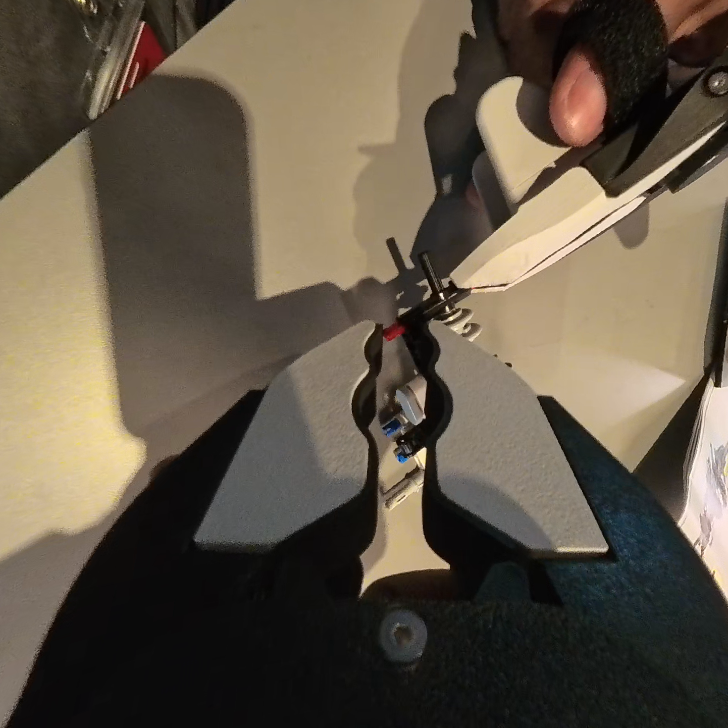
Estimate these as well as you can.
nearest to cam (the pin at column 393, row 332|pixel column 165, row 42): The pin at column 393, row 332
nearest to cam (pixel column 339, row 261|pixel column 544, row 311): Pixel column 339, row 261
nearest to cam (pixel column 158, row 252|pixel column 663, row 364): Pixel column 158, row 252
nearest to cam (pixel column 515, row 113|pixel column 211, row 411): Pixel column 515, row 113
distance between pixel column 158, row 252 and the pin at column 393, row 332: 86 mm
